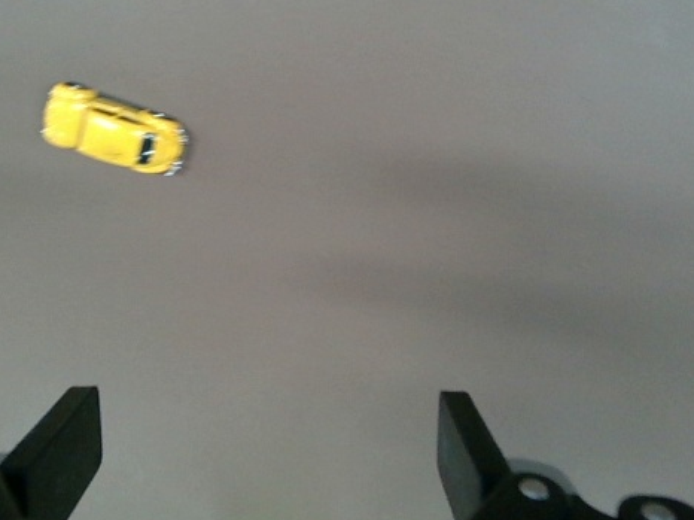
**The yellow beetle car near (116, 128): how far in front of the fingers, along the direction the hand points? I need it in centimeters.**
27.3 cm

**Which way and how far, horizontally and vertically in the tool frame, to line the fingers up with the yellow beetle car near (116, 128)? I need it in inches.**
5.1 in to the left; 3.0 in up

